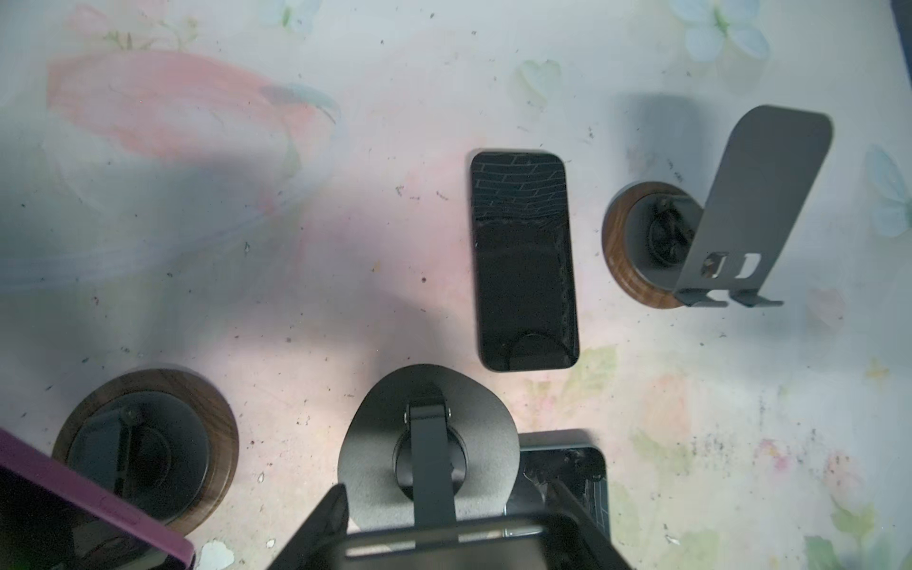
Side to side, the width of the phone at pixel 520,212 is about 0.07m.
The distance from the camera to the phone at pixel 520,212 is 0.23m.
The estimate for the length of the phone at pixel 520,212 is 0.15m.
